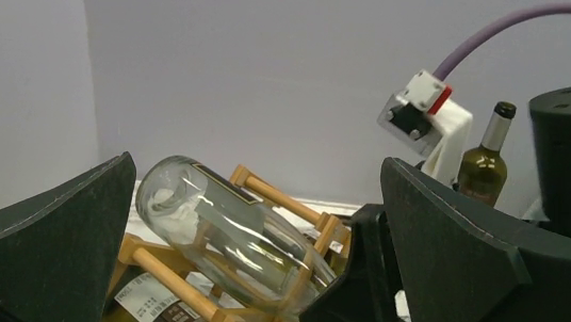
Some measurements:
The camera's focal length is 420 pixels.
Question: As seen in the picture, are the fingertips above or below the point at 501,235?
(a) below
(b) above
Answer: b

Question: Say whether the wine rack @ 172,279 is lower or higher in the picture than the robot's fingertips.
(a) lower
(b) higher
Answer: a

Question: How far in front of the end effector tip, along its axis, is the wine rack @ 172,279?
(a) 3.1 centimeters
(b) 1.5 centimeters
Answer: a

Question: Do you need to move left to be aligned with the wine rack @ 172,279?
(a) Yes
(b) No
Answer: a

